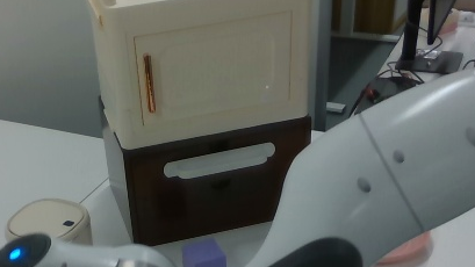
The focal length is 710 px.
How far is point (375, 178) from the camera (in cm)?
52.7
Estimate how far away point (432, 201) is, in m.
0.526
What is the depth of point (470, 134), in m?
0.509
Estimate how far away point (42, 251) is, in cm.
61.9
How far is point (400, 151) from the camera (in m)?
0.523
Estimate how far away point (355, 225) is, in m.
0.529
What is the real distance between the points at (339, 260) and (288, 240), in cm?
4.0
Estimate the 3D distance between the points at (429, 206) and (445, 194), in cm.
1.4
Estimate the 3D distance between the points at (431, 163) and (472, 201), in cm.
5.0
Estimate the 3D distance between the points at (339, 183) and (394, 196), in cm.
4.1
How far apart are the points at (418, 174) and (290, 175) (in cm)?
9.8
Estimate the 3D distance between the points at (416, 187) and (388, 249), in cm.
5.7
